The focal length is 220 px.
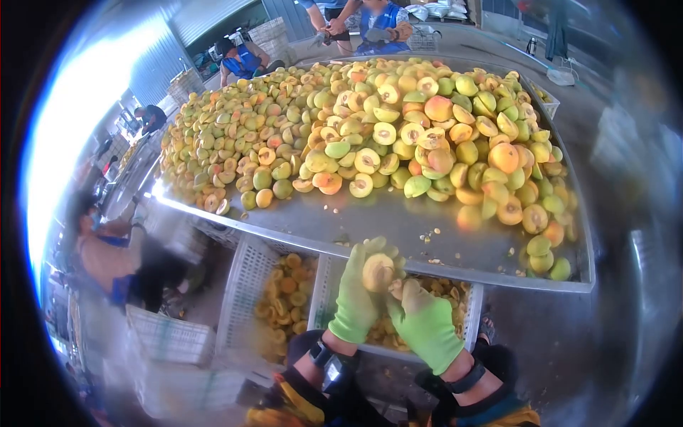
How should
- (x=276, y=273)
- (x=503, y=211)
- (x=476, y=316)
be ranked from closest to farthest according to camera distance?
(x=503, y=211) < (x=476, y=316) < (x=276, y=273)

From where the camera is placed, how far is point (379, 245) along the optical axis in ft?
1.07

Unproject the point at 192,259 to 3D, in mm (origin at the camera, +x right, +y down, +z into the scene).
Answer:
(-918, 208, 906)

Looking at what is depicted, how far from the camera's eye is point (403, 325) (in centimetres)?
26.5

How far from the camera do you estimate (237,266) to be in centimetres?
67.4

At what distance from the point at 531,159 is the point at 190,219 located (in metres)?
1.37

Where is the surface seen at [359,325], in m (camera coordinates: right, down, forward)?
(-0.004, 0.147, 0.284)

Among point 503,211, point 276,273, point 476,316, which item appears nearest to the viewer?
point 503,211

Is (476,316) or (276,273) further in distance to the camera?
(276,273)

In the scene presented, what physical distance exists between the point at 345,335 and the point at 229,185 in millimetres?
713

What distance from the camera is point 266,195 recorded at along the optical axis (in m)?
0.59

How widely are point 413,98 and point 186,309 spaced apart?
1.42 metres

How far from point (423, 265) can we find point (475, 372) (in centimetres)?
22.2

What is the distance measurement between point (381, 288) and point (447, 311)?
0.10 meters

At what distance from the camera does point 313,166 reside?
0.52m

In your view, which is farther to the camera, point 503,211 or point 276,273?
point 276,273

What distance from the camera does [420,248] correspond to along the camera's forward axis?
0.46 metres

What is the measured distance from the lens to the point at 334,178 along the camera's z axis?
1.804 ft

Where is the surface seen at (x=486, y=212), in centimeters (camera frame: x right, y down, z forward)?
(27.3, -1.8, 42.6)

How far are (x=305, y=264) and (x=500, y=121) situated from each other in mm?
814

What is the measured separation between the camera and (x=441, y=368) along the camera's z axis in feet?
0.75

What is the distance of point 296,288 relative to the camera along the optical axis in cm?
77.8
